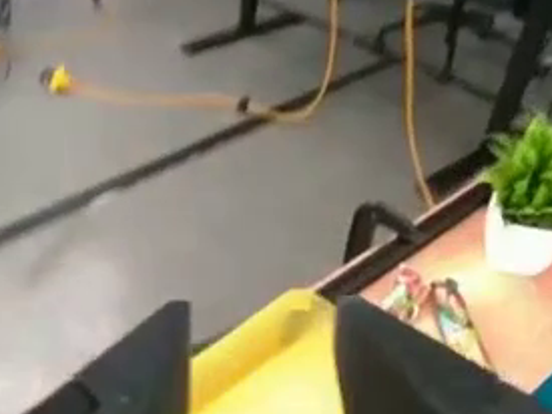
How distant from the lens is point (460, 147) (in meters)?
2.67

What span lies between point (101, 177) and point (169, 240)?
1.400 feet

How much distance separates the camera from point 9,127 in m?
2.49

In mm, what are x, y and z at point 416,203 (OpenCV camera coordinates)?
(480, -10, 2336)

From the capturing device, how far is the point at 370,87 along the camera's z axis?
119.45 inches

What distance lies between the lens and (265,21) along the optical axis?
3525 mm

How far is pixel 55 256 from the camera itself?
6.324ft

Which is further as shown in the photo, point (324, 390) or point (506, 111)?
point (506, 111)

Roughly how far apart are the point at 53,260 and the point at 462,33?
2539 millimetres

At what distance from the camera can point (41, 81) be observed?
2801 mm

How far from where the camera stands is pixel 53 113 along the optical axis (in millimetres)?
2606

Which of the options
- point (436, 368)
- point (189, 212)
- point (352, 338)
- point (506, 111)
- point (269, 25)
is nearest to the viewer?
point (436, 368)

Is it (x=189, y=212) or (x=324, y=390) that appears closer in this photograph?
(x=324, y=390)

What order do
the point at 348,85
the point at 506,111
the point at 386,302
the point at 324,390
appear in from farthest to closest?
the point at 348,85
the point at 506,111
the point at 386,302
the point at 324,390

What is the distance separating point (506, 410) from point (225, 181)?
89.51 inches

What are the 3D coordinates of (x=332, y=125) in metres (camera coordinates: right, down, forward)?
(0.221, -0.333, 2.718)

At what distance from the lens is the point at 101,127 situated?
2543 mm

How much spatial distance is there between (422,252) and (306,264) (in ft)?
4.18

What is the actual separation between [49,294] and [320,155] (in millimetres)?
1175

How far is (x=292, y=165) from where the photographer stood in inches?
96.66

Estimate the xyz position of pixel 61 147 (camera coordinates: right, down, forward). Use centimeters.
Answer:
(-82.4, -22.7, 240.9)

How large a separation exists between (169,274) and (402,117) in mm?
1364

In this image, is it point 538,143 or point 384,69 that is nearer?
point 538,143
